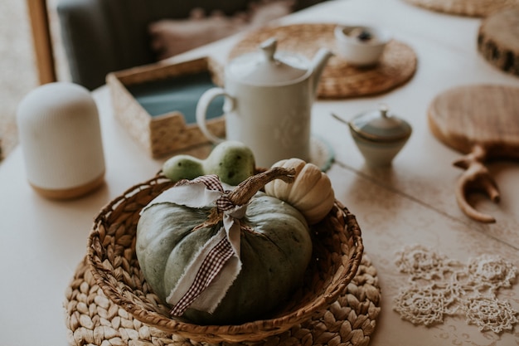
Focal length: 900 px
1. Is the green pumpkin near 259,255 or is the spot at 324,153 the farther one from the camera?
The spot at 324,153.
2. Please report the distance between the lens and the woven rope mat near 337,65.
6.0 ft.
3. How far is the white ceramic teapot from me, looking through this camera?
4.5 ft.
